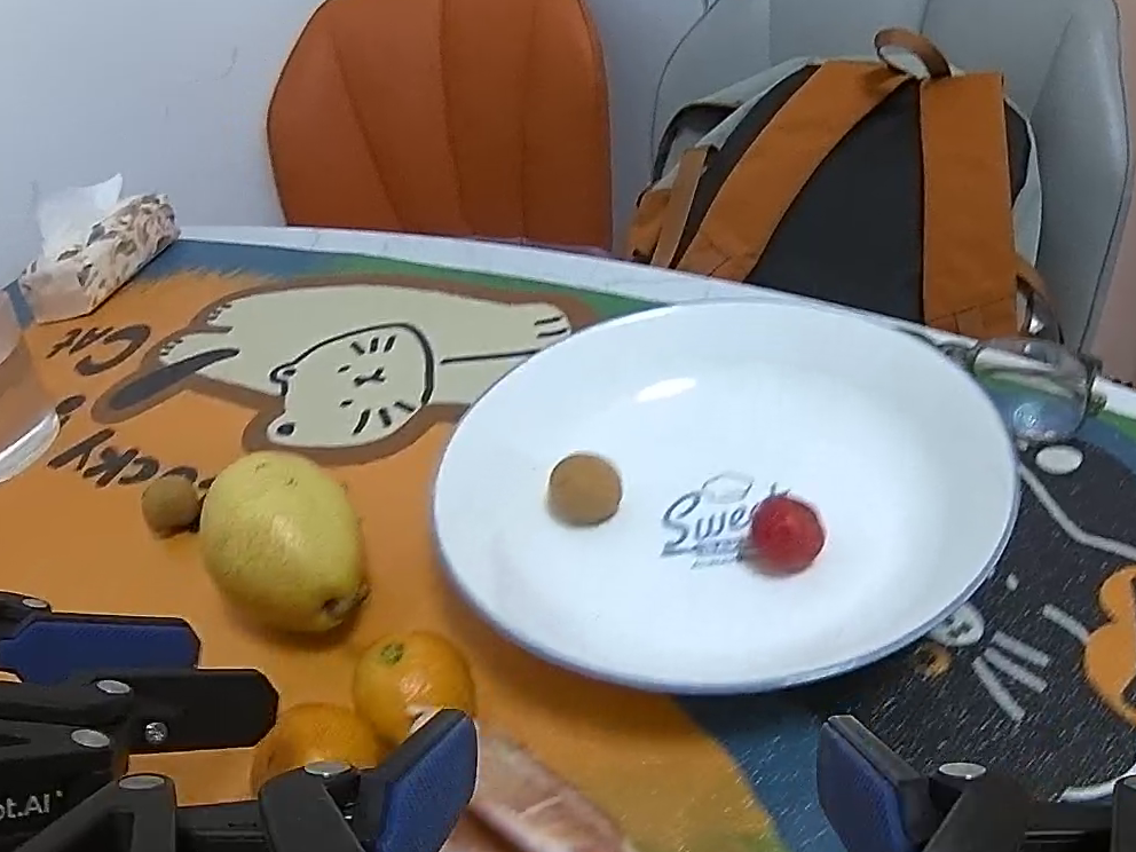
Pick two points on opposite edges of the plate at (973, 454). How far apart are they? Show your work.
Real size ≈ 20.2 cm
Opposite edges: (430, 513), (1018, 481)
Size in pixels = √((1018 − 430)² + (513 − 481)²) = 589 px
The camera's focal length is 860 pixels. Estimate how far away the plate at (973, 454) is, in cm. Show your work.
Depth = focal length × real size / size in pixels = 860 × 20.2 / 589 = 29.5 cm
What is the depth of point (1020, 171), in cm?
57.3
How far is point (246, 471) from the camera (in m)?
0.295
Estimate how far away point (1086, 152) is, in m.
0.553
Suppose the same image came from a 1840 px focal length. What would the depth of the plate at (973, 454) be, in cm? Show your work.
Depth = focal length × real size / size in pixels = 1840 × 20.2 / 589 = 63.1 cm
